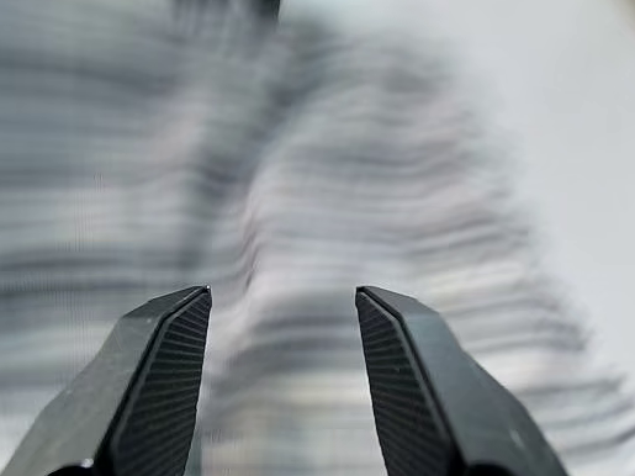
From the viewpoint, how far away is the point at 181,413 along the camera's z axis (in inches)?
2.86

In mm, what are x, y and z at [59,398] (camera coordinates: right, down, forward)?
(-41, 25, 54)

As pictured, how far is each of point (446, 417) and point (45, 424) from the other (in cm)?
6.0

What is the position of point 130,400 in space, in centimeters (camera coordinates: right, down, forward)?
(-2.9, 2.5, 5.4)

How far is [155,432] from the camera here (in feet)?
0.196

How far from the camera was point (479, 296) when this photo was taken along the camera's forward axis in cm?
15.8

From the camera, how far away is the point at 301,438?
0.364ft

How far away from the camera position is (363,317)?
10.0 centimetres

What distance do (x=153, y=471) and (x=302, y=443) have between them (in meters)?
0.062

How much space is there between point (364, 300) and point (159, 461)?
59 millimetres

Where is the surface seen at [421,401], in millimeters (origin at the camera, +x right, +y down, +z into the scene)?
(17, 27, 60)

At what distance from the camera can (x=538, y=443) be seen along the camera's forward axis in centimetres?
5.5

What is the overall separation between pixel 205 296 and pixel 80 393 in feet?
0.130

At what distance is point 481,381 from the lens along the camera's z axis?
0.200ft

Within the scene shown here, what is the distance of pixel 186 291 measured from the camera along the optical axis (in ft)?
0.299

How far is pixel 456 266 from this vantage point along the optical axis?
0.163 metres
